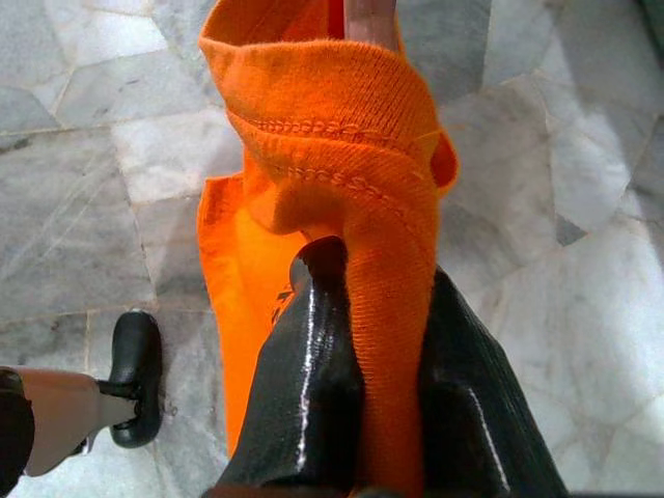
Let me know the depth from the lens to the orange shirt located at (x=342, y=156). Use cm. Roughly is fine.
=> roughly 6 centimeters
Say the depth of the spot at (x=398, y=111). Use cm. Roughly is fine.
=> roughly 6 centimeters
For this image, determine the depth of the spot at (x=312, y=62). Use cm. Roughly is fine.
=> roughly 7 centimeters
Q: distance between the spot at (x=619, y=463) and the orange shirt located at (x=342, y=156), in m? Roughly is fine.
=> roughly 0.85 meters
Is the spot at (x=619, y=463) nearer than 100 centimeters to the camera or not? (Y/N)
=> Y
